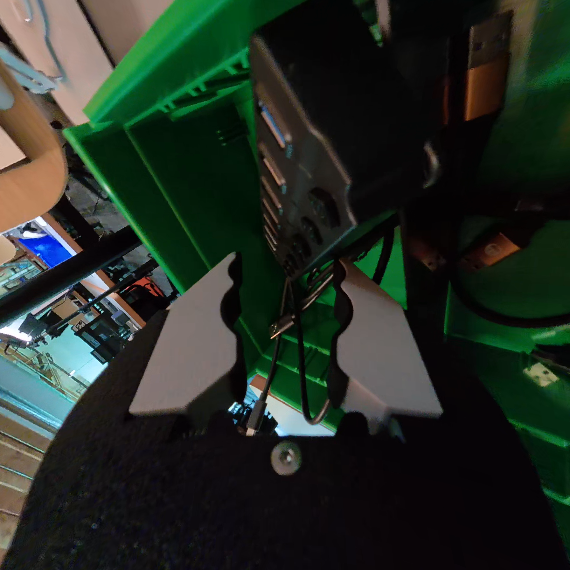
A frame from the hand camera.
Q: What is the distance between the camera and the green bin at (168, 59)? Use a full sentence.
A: The camera depth at the green bin at (168, 59) is 6.4 cm.
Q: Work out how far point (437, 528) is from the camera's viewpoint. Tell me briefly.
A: Measured from the camera, point (437, 528) is 4.2 cm away.
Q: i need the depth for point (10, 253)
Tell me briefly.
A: Point (10, 253) is at a depth of 113.5 cm.
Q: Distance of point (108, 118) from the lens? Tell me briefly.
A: The camera is separated from point (108, 118) by 10.3 cm.
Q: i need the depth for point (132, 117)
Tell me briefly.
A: Measured from the camera, point (132, 117) is 11.7 cm away.
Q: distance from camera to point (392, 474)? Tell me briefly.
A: In camera coordinates, point (392, 474) has a depth of 4.8 cm.
